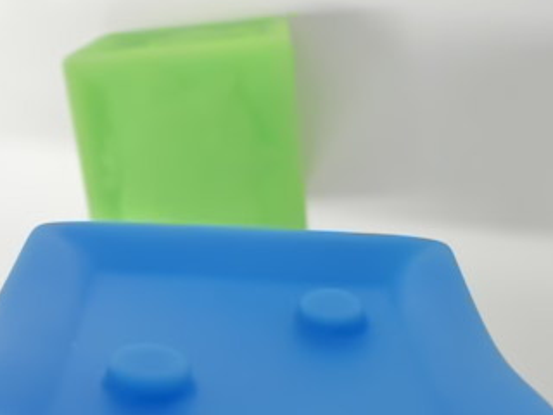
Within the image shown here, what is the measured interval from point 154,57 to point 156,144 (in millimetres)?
21

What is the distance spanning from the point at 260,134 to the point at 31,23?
8.7cm

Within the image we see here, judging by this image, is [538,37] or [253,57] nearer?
[253,57]

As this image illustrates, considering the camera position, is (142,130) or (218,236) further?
(142,130)

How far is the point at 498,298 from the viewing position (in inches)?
11.02

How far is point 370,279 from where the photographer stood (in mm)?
103

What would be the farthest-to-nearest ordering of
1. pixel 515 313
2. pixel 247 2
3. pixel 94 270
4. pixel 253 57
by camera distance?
pixel 515 313, pixel 247 2, pixel 253 57, pixel 94 270

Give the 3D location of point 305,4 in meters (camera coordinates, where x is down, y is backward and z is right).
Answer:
(-0.059, -0.255, 0.008)

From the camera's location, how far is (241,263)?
102 mm

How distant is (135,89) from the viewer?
8.24 inches

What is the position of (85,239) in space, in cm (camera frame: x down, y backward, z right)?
(0.4, -10.2, -2.2)

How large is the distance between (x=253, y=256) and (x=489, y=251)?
187 mm

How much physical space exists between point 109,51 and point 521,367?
167mm

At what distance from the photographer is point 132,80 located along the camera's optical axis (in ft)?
0.685

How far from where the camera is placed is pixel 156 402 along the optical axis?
2.96 inches

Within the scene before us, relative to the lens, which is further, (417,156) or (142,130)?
(417,156)

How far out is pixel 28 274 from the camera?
0.095 meters

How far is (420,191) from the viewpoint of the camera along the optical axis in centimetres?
27.0

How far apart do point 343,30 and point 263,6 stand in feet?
0.080

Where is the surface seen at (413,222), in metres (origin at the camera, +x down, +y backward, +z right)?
(0.005, -0.273, 0.043)

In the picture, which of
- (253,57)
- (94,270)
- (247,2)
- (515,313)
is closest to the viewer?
(94,270)

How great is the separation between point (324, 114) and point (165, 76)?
0.068 m

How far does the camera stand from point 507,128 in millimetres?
265
